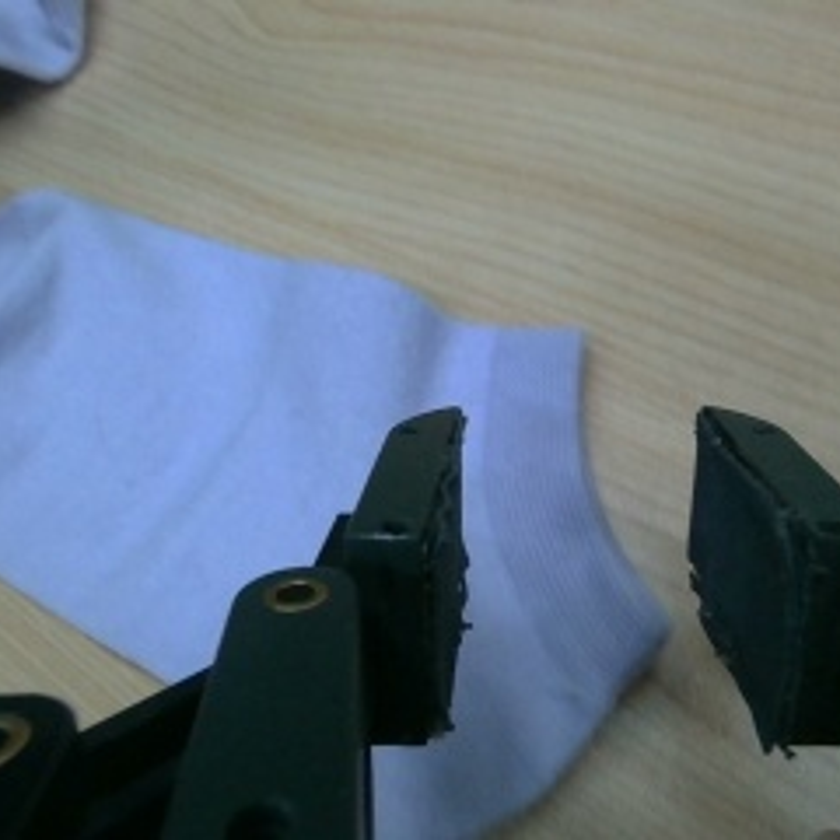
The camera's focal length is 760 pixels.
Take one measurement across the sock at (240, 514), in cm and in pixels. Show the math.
Actual span ≈ 8.3 cm
Endpoints: (141, 661), (396, 284)
Span in the image = √((396 - 141)² + (661 - 284)²) = 455 px
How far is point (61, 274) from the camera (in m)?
0.172
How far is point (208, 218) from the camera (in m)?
0.177
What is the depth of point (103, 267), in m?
0.172
